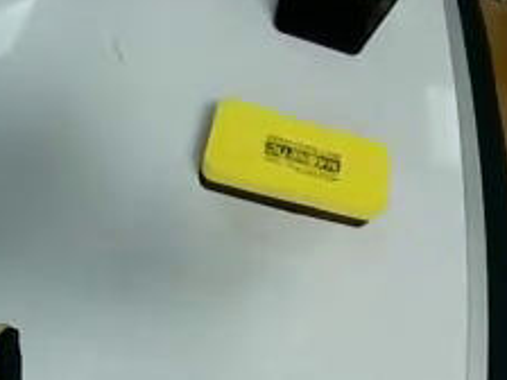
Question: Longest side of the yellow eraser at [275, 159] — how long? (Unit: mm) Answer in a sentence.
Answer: At full length, the yellow eraser at [275, 159] measures close to 109 mm.

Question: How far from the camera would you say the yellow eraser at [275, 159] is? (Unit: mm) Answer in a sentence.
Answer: Relative to the camera, the yellow eraser at [275, 159] sits at a depth of 268 mm.

